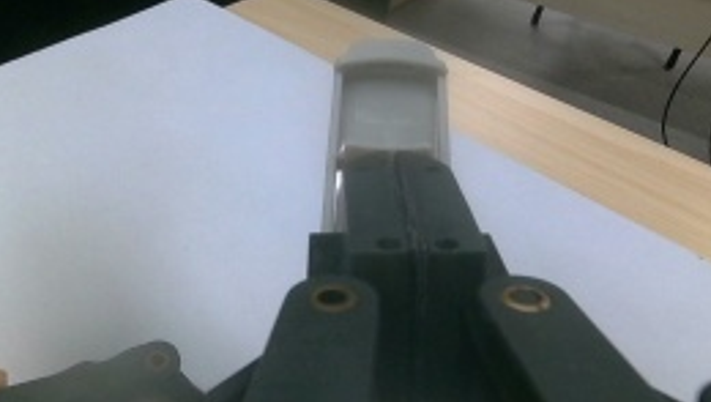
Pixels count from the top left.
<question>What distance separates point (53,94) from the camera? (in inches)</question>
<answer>14.1 in</answer>
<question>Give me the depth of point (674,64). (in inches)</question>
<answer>65.2 in</answer>
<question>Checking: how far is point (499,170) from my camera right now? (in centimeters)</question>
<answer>31.3 cm</answer>
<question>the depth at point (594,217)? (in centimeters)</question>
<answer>29.1 cm</answer>
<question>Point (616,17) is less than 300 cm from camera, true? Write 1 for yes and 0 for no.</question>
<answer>1</answer>
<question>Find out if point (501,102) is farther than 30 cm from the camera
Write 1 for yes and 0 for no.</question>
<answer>1</answer>
